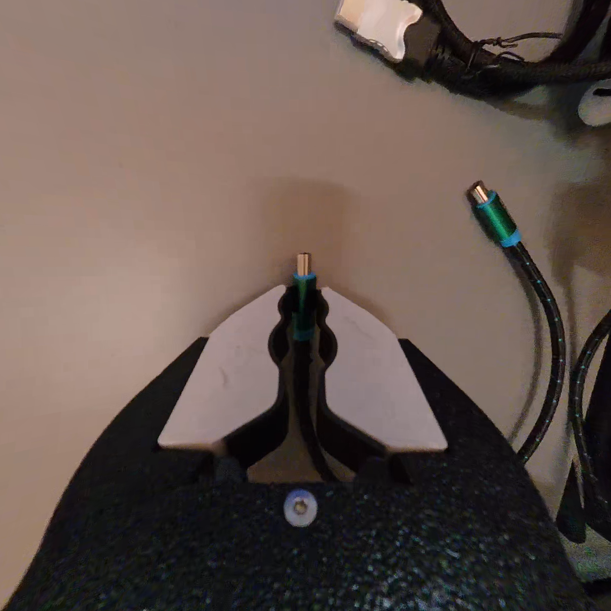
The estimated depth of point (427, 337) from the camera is 181 millimeters.
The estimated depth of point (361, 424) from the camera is 66 millimeters.
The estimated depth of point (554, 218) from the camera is 202 millimeters.
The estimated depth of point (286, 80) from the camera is 140 millimeters.
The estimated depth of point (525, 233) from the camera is 195 millimeters.
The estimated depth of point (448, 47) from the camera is 145 millimeters.
